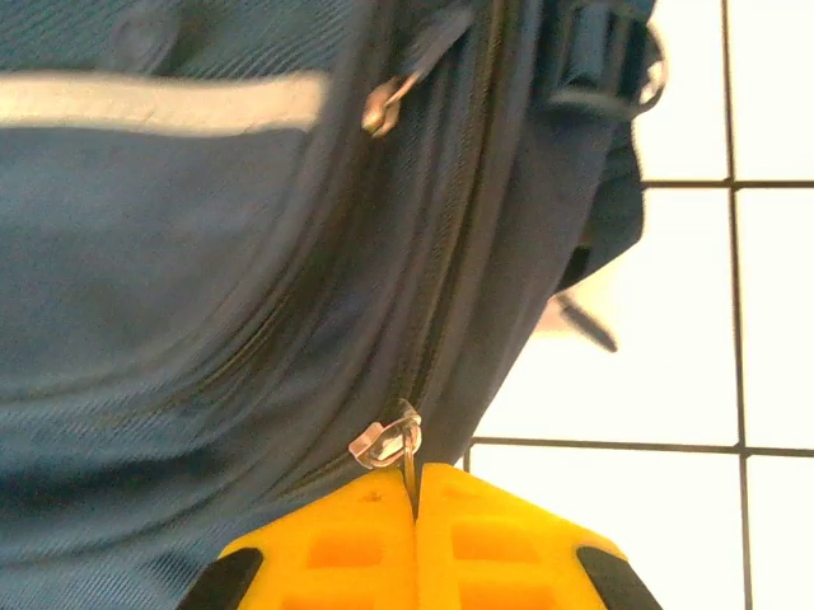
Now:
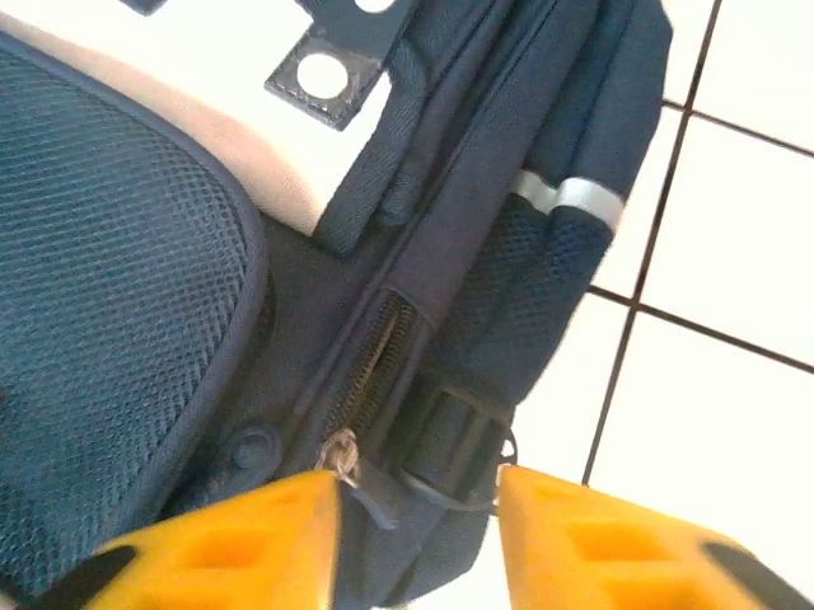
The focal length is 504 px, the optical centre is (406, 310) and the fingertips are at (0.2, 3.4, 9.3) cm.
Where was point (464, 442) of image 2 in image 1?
[614, 40]
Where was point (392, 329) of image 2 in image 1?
out of view
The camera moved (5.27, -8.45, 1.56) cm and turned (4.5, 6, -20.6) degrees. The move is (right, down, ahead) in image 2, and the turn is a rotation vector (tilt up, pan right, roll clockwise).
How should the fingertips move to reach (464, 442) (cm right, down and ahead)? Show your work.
Same point in image 1: (614, 40)
Lens distortion: small
Without the rotation = (614, 40) rotated by (-4.5, -6, 20.6) degrees = (618, 172)
Disparity in y = 172 - 442 = -270 px
Pixels from centre = 172 - 310 = -138 px
Depth = (focal length * move down - pixels from centre * move ahead) / disparity = (504 * (-8.45) - (-138) * 1.56) / (-270) = (-4258.8 - (-215.28)) / (-270) = -4043.52 / (-270) = 15.0 cm
Right of the camera = (x - centre x) * depth / focal length = (464 - 406) * 15.0 / 504 = 1.7 cm
Down from the camera = (y - centre y) * depth / focal length = (442 - 310) * 15.0 / 504 = 3.9 cm
Offset = (right, down, depth) - fingertips = (1.7, 3.9, 15.0) - (0.2, 3.4, 9.3) = (1.5, 0.5, 5.7) cm
Would the fingertips close on that exact spot? no
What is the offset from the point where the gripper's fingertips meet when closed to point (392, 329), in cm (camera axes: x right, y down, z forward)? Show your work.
Same point in image 1: out of view, so can't triangulate
Estimated depth: about 13.6 cm
Right of the camera = (x - centre x) * depth / focal length = (392 - 406) * 13.6 / 504 = -0.4 cm
Down from the camera = (y - centre y) * depth / focal length = (329 - 310) * 13.6 / 504 = 0.5 cm
Offset = (right, down, depth) - fingertips = (-0.4, 0.5, 13.6) - (0.2, 3.4, 9.3) = (-0.6, -2.9, 4.3) cm
Would the fingertips close on that exact spot? no
